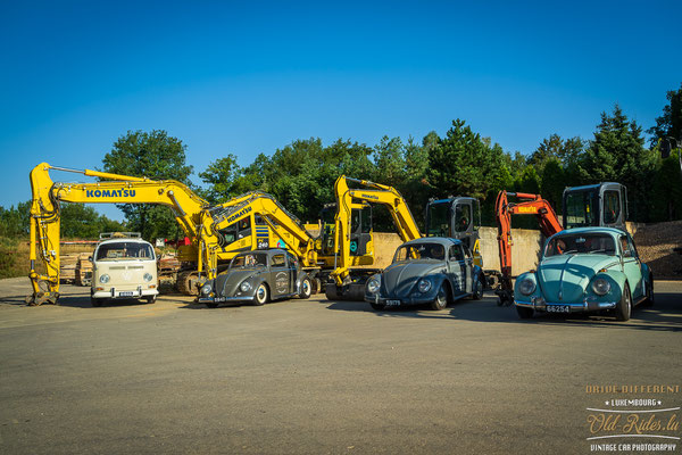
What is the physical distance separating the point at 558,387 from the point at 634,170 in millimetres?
35132

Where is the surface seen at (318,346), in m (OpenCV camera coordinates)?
(-0.36, 1.94, 8.54)

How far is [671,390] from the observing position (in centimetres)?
523

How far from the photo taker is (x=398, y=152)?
41.8m

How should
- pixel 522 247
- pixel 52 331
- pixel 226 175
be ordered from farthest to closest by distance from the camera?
pixel 226 175 > pixel 522 247 > pixel 52 331

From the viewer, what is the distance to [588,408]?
187 inches

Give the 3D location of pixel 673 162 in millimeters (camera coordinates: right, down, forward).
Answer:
(21740, -4274, 34188)

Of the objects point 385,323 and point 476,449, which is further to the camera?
point 385,323

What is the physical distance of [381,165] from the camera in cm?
4112

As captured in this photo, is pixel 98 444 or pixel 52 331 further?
pixel 52 331

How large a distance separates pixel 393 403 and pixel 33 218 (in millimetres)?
17861

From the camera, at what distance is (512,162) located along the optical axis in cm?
6869

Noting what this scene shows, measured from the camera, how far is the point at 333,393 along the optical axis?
219 inches

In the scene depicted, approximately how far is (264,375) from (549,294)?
6.30m

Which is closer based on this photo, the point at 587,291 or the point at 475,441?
the point at 475,441

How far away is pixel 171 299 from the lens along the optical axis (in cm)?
2000

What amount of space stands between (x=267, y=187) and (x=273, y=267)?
1502 inches

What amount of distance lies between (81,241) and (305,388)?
160ft

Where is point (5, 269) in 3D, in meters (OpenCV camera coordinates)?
(-28.57, 3.53, 44.47)

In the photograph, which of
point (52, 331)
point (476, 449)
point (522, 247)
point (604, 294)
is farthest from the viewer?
point (522, 247)

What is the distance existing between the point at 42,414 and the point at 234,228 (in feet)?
58.2

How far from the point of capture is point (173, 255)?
1328 inches

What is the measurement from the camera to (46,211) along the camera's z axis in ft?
61.5
